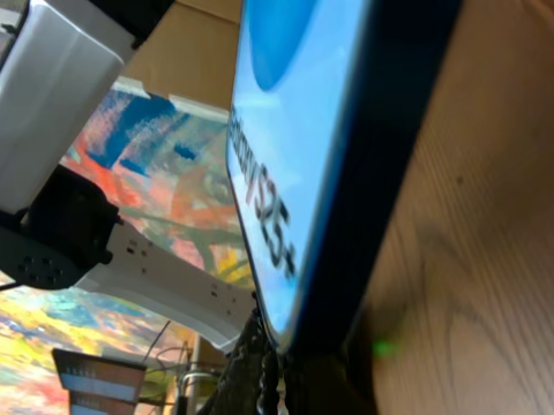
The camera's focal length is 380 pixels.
1. Say the depth of pixel (455, 61). In cm, please.
approx. 45.1 cm
2. How far is pixel (390, 331) from me, looking through this camera? In cm, please.
approx. 45.1 cm
3. What's the distance from my viewpoint to pixel (510, 242)? In cm, please.
approx. 32.5 cm
4. Which is more close to camera, pixel (487, 251) or pixel (151, 25)?
pixel (151, 25)
5. Pixel (151, 25) is how far from pixel (390, 331)? In cm, please.
approx. 40.7 cm
6. What depth does the camera see pixel (170, 231) at? In cm, please.
approx. 124.5 cm
7. How far away does pixel (455, 375) sit from the point where this was shot? In cm, please.
approx. 34.7 cm
8. What's the spatial distance between pixel (455, 375) and pixel (510, 242)? In cm, please.
approx. 13.2 cm
